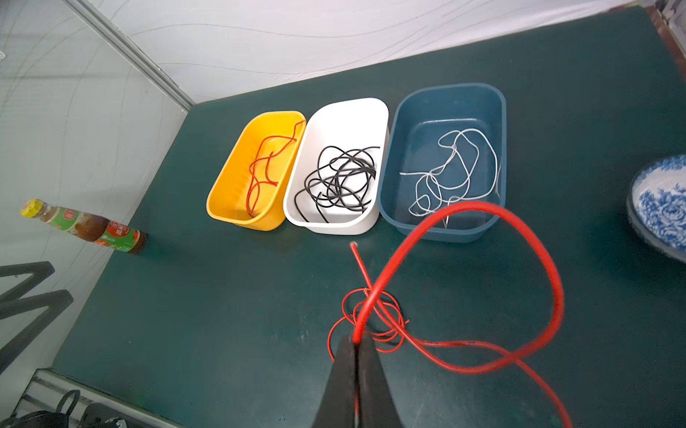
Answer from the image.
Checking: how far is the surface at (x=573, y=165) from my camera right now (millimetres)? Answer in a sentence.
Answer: The camera sees the surface at (x=573, y=165) at a depth of 332 mm.
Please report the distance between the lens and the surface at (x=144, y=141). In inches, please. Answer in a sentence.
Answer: The surface at (x=144, y=141) is at a depth of 30.0 in.
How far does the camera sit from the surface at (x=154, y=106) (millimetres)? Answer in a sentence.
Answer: The estimated depth of the surface at (x=154, y=106) from the camera is 784 mm.
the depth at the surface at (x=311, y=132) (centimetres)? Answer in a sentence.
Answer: The estimated depth of the surface at (x=311, y=132) from the camera is 49.0 cm.
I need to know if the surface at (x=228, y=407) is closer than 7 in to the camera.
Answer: No.
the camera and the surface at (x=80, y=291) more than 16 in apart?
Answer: Yes.
